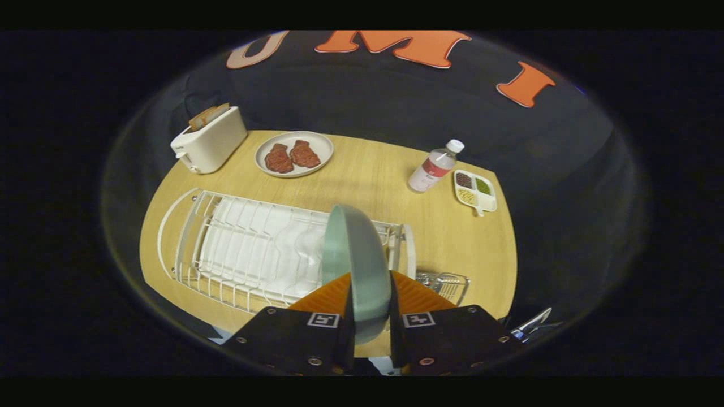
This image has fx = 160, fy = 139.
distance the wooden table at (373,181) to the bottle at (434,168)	15.3 cm
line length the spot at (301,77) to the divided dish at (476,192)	64.7 cm
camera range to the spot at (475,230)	37.9 cm
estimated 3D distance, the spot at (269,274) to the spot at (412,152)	49.6 cm
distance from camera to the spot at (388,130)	45.7 cm
